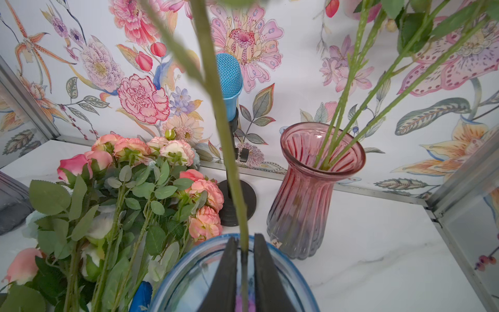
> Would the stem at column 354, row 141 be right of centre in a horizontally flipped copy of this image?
no
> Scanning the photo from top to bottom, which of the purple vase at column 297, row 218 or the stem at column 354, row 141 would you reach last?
the purple vase
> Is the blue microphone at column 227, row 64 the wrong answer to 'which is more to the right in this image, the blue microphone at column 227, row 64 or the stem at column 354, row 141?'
yes
